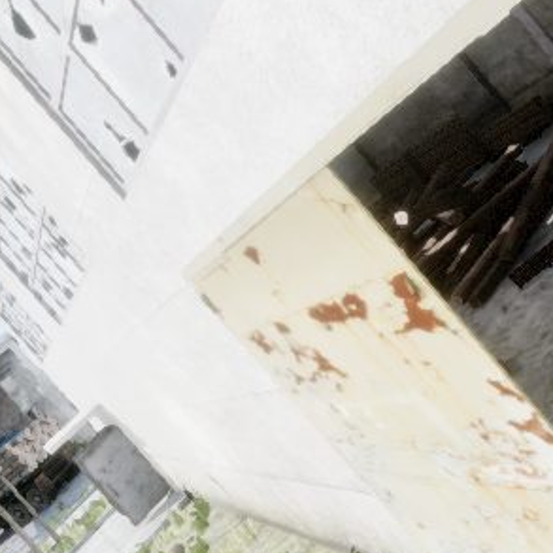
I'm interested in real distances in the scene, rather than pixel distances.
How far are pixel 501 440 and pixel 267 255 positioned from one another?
1.87m

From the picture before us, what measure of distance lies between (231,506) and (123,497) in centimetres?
531

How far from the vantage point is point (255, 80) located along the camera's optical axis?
3.06 meters

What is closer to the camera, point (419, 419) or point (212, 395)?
point (419, 419)

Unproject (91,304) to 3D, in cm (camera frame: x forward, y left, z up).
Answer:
(945, 275, -34)

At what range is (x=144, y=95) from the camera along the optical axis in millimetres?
15662

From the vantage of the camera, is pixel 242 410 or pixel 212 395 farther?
pixel 212 395

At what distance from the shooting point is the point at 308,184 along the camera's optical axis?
3.29m

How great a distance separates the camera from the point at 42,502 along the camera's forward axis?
105ft

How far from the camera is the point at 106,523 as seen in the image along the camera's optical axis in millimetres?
19734

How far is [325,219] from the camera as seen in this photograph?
3.42 metres

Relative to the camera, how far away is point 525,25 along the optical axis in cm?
1013

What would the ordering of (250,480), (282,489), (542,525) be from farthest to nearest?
(250,480), (282,489), (542,525)

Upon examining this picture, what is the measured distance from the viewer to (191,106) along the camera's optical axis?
368 cm

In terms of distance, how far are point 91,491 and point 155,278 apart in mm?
21843

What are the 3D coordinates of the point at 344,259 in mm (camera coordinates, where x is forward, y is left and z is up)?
(3558, -407, 122)

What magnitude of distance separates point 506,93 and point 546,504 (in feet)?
64.5

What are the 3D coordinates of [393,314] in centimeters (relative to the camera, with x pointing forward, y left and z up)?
(359, -70, -20)

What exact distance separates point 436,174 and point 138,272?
9.47m

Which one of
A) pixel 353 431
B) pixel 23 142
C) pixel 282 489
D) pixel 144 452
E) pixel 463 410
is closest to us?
pixel 463 410

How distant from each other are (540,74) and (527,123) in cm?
195

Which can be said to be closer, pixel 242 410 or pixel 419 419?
pixel 419 419

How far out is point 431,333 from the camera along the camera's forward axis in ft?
11.3
